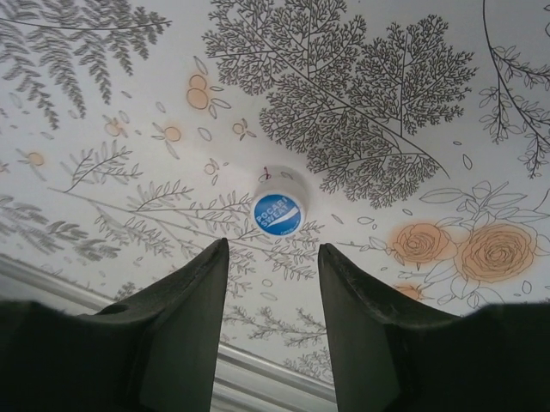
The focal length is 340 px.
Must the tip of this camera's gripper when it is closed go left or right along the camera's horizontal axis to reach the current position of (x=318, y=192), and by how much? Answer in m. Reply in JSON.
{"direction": "right", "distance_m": 0.024}

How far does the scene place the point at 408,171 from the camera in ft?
0.56

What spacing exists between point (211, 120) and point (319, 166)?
0.06 m

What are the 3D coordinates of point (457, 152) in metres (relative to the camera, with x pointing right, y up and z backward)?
(0.087, 0.025, -0.162)

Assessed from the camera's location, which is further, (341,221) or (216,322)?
(341,221)

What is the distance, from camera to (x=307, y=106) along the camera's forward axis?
162 millimetres

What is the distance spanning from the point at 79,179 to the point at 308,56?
5.87 inches

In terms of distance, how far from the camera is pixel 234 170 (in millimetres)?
182

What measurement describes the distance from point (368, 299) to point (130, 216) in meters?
0.17

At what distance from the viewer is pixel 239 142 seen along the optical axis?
0.573 ft

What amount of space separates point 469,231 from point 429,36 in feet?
0.33

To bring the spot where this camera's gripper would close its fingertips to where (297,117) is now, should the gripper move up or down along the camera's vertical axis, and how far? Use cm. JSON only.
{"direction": "up", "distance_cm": 6.2}

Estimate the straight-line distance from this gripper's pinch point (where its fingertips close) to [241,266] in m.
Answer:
0.07

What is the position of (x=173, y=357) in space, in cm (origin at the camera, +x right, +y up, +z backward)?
(-2.2, -3.2, -7.1)

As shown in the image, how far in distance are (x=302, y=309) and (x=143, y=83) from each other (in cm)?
16.4

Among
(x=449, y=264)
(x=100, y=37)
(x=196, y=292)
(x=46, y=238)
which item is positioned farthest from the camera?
(x=46, y=238)

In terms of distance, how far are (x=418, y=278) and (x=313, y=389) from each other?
0.426 ft

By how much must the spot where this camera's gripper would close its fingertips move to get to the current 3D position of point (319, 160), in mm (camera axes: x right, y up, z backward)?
(24, 42, -24)

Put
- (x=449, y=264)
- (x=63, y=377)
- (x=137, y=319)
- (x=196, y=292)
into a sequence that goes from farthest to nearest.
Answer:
1. (x=449, y=264)
2. (x=196, y=292)
3. (x=137, y=319)
4. (x=63, y=377)

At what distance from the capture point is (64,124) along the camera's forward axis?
184 millimetres

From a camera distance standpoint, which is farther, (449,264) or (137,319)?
(449,264)

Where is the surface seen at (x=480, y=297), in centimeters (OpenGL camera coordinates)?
(12.1, -5.5, -19.9)

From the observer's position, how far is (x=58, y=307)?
0.26 metres

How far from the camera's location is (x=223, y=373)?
0.876 ft

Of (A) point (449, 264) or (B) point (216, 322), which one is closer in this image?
(B) point (216, 322)

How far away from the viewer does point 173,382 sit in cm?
7.2

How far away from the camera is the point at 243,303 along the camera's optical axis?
0.23m
